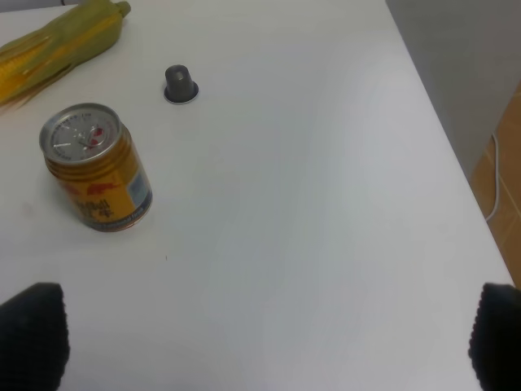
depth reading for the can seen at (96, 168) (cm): 36
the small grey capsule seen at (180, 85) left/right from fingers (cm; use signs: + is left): 7
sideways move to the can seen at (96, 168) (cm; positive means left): 12
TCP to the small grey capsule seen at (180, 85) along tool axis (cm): 41
